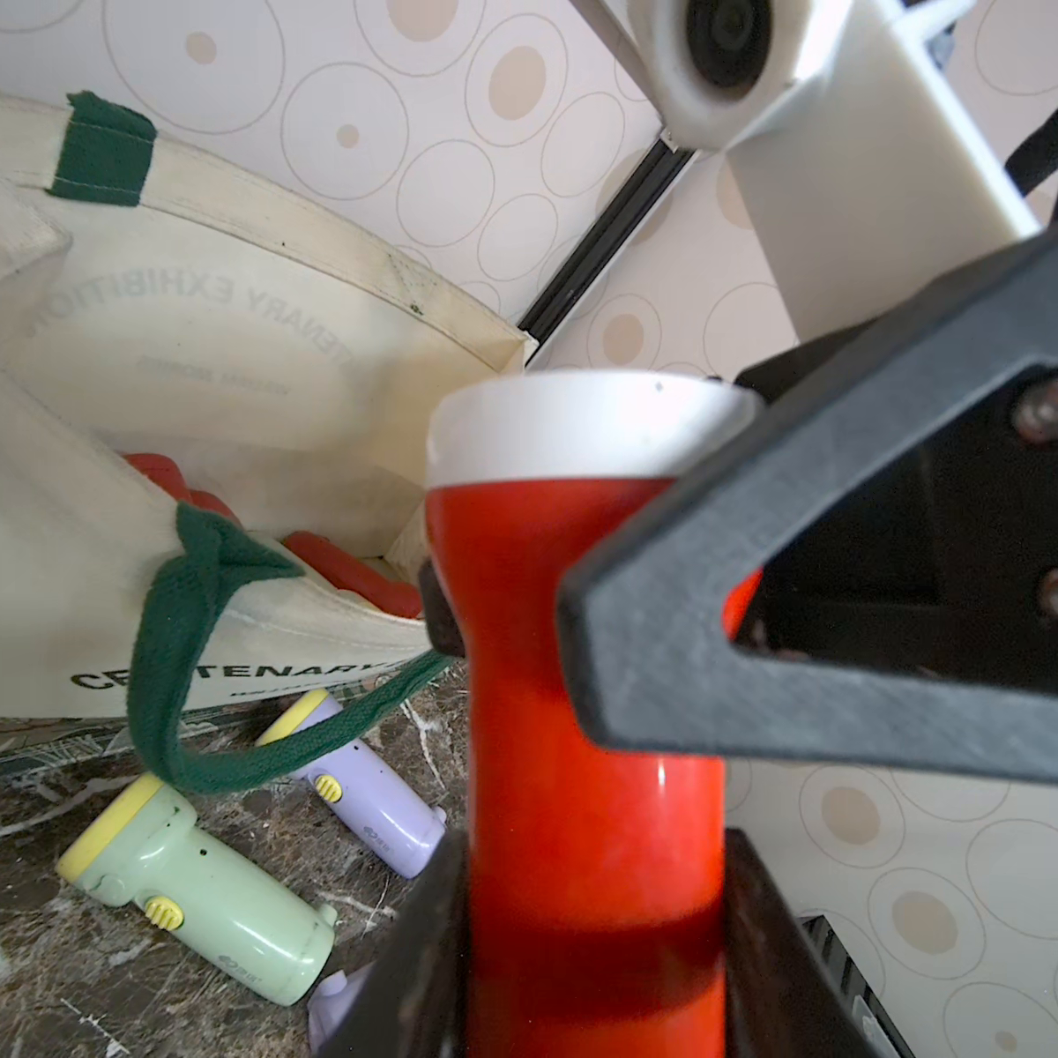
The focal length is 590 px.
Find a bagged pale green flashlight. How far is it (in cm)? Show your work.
Position in the image: (145, 857)
Edges: (96, 820), (325, 961)
Span in the image = √((325 - 96)² + (961 - 820)²) = 269 px
True span ≈ 11.8 cm
Depth = focal length · true span / span in the image = 590 · 11.8 / 269 = 25.9 cm
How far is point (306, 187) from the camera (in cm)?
49.3
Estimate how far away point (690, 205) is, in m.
0.682
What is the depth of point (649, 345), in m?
0.717
